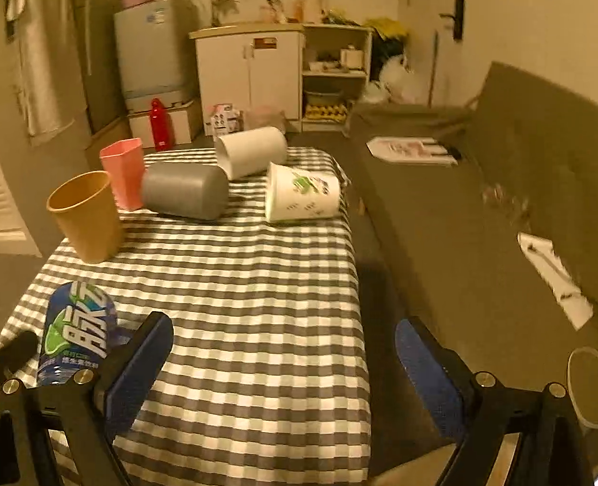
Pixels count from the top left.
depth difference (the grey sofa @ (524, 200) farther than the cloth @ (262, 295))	435 millimetres
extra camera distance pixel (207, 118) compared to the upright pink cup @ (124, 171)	1581 millimetres
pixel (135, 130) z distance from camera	1786 millimetres
